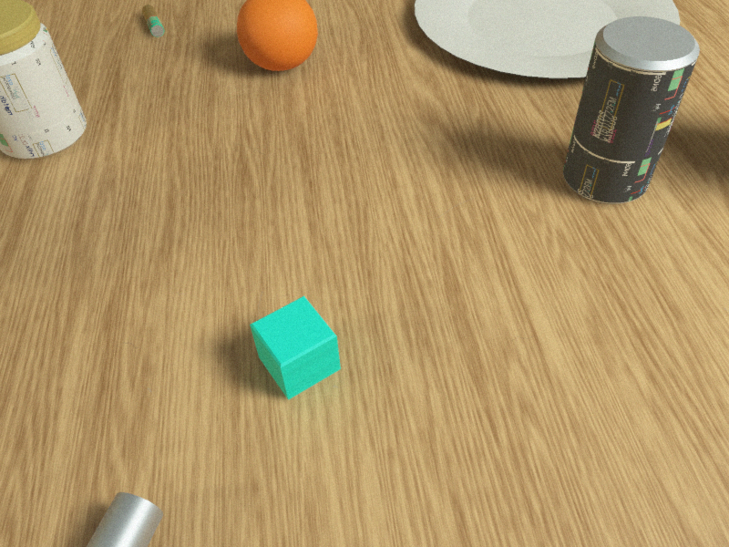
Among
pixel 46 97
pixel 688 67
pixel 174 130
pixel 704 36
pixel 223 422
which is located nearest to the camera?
pixel 223 422

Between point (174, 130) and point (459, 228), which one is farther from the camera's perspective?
point (174, 130)

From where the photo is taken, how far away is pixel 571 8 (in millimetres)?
698

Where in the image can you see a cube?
(296, 346)

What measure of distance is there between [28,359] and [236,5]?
19.15 inches

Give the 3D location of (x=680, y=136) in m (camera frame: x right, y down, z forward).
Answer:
(0.269, -0.117, 0.554)

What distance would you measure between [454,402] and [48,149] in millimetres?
408

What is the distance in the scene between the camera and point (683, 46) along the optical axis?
1.380ft

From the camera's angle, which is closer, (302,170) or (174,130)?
(302,170)

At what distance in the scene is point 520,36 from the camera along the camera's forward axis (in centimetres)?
66.4

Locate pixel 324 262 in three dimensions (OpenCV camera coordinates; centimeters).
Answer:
(-2.9, -0.8, 47.4)

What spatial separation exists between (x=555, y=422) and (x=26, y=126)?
46.9 centimetres

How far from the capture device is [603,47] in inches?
16.84

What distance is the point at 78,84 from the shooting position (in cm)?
64.4

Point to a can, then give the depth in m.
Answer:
(628,107), 0.434 m

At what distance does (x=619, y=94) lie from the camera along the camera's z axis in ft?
1.415

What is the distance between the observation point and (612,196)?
0.491 m

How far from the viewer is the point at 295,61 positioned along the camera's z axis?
62.1cm

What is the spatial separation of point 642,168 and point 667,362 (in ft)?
0.488

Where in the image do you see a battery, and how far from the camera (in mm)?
(153, 21), 694 mm
